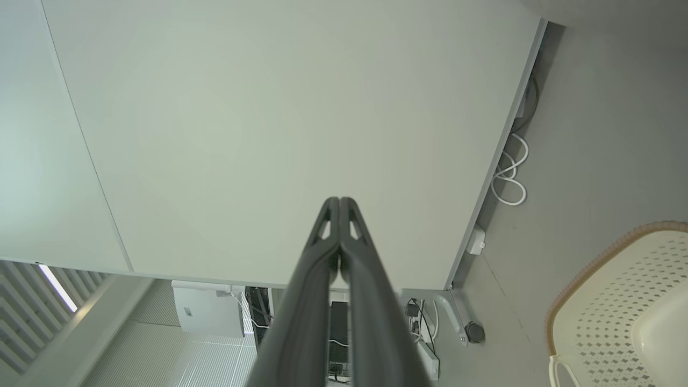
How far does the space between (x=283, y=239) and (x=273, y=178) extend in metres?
0.225

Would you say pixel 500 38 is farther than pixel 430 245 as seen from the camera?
No

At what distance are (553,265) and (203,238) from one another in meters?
0.991

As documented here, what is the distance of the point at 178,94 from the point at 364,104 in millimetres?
469

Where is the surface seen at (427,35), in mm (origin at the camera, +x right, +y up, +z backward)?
(198, 360, -595)

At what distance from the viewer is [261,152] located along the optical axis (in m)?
0.724

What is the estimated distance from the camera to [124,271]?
3.039ft

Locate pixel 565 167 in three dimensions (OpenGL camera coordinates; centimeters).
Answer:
(50.6, 5.3, -57.4)

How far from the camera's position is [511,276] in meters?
0.739

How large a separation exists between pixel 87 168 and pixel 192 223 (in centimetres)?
33.2

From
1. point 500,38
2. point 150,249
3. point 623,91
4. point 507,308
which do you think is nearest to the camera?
point 623,91

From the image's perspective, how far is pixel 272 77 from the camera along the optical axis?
0.635 metres

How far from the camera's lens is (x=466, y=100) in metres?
0.663

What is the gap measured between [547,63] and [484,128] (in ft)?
0.699

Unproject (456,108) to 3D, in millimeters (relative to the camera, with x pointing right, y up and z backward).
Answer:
(296, 214, -673)

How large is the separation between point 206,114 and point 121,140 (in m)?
0.258

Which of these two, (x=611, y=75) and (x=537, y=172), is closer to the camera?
(x=611, y=75)

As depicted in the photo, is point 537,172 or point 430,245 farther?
point 430,245

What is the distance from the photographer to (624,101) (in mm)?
446

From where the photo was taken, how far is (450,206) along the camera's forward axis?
0.810 metres

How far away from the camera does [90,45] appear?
1.921 feet

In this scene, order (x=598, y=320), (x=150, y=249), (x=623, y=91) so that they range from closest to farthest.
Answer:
(x=598, y=320) < (x=623, y=91) < (x=150, y=249)

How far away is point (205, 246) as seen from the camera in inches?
34.58
